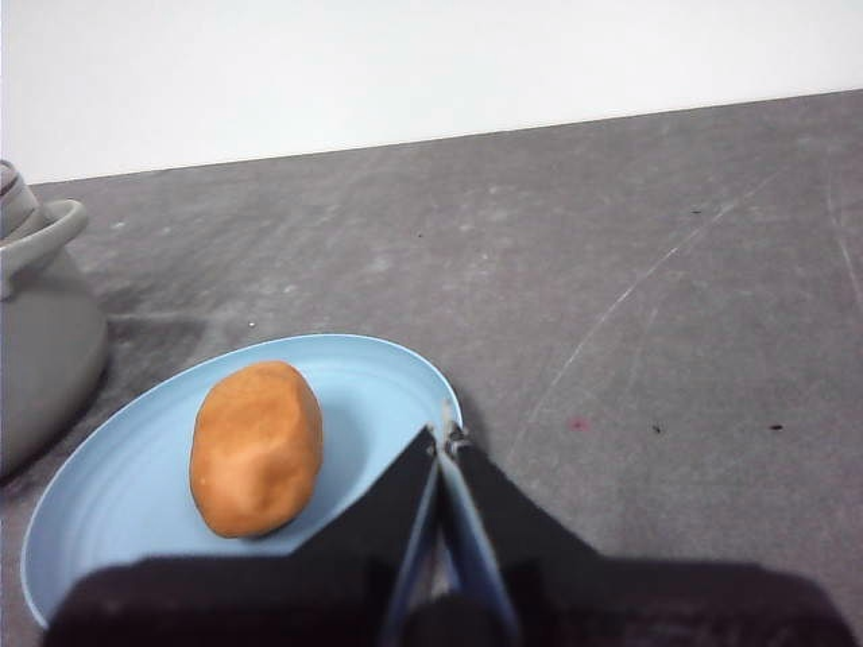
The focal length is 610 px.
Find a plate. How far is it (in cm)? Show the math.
Pixel: (117, 506)
Edge pixels: (32, 520), (453, 395)
Apparent size = √((453 − 32)² + (520 − 395)²) = 439 px
True size ≈ 20.1 cm
Distance from the camera = focal length × true size ÷ apparent size = 610 × 20.1 ÷ 439 = 27.9 cm
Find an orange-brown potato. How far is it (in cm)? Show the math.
Pixel: (259, 434)
Edge pixels: (192, 449), (321, 449)
Apparent size = 321 − 192 = 129 px
True size ≈ 5.3 cm
Distance from the camera = focal length × true size ÷ apparent size = 610 × 5.3 ÷ 129 = 25.1 cm
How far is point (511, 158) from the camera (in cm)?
65.3
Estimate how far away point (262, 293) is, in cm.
48.5
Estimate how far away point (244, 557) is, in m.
0.058
